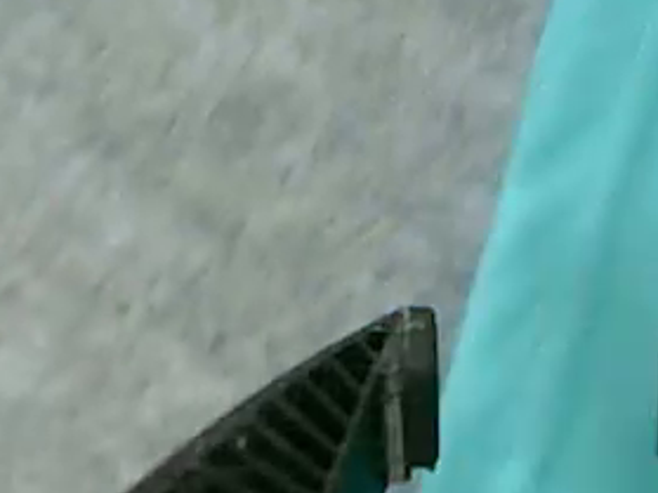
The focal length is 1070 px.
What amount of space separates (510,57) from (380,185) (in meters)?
0.028

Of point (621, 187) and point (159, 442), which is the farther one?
point (159, 442)

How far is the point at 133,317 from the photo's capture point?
17.3 centimetres

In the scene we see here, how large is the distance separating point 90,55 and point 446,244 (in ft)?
0.202

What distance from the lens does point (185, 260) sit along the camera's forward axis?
170mm

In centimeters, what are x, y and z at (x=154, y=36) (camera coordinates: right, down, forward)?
(-2.7, -3.2, 16.7)

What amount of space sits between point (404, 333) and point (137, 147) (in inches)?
2.49

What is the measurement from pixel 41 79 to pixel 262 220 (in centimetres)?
4.0

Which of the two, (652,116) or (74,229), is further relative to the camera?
(74,229)

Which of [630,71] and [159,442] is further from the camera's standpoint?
[159,442]

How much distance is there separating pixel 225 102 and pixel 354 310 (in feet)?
0.123

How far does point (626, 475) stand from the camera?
0.156 m

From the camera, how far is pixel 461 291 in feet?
0.544

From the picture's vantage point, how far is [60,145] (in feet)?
0.559

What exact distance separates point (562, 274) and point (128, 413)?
71 millimetres

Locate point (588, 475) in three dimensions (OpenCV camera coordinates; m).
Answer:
(0.038, 0.034, 0.158)

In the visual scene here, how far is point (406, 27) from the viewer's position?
6.37 inches

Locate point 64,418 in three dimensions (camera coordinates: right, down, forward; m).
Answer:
(-0.040, 0.026, 0.176)

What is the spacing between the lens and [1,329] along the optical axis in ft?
0.575

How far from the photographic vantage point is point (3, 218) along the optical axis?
0.173m

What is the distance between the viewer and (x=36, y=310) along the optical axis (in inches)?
6.86
